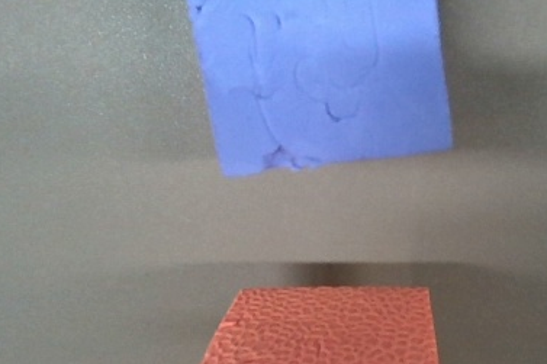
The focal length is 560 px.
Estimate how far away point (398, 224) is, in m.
0.211
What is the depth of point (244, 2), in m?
0.137
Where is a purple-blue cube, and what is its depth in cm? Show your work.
Position in the image: (314, 12)
Endpoints: (199, 54), (438, 24)
Apparent size = √((438 − 199)² + (54 − 24)²) = 241 px
Real size ≈ 6.0 cm
Depth = focal length × real size ÷ apparent size = 560 × 6.0 ÷ 241 = 13.9 cm
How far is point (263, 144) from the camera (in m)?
0.146
